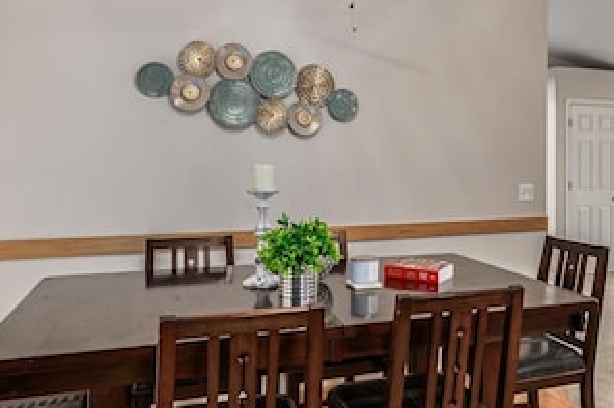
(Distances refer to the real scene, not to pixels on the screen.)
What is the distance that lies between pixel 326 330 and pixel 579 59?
6099mm

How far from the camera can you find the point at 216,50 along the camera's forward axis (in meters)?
3.22

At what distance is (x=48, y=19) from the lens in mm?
3083

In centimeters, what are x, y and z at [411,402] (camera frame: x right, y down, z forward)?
(32, 59, 188)

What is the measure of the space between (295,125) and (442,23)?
107 cm

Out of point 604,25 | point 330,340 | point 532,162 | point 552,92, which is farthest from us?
point 552,92

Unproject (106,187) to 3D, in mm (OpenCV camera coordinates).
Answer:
(-953, -89, 3182)

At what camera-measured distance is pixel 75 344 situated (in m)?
1.72

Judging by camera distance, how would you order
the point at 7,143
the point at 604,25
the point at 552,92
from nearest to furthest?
the point at 7,143 < the point at 604,25 < the point at 552,92

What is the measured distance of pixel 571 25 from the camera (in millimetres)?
5609

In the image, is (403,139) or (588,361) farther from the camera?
(403,139)

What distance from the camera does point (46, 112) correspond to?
311cm

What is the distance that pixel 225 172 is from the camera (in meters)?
3.28

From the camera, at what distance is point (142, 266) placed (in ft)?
10.6

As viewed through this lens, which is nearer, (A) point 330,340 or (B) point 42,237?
(A) point 330,340

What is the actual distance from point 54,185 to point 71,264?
0.38m

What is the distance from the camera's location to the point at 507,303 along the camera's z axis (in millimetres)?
1676

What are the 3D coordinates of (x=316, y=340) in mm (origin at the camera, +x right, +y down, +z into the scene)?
(30, 328, 1552)

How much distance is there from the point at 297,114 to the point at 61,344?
6.18 feet

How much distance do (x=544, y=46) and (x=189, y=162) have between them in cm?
221

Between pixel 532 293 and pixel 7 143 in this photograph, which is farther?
pixel 7 143

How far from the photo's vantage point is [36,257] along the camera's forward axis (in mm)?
3136

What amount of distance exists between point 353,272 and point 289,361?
58 cm
